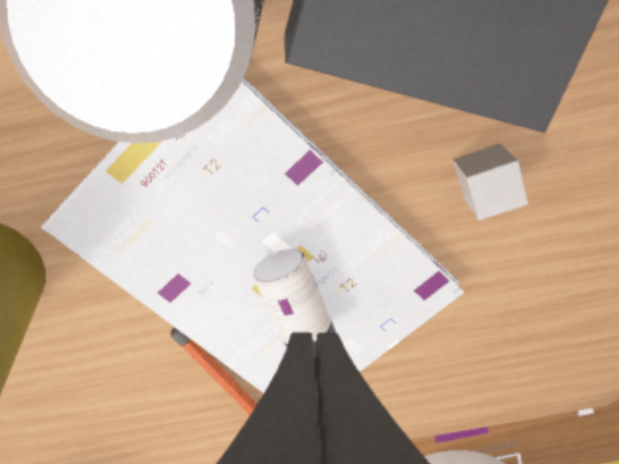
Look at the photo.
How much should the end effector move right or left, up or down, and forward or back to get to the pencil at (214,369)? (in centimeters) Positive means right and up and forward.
[-4.6, -13.0, +13.6]
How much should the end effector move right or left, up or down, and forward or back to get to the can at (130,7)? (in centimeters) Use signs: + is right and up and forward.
[-3.7, +7.5, +1.0]
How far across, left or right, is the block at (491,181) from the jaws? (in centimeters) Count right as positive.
+8.3
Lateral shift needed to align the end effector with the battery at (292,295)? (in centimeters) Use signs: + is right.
-0.4
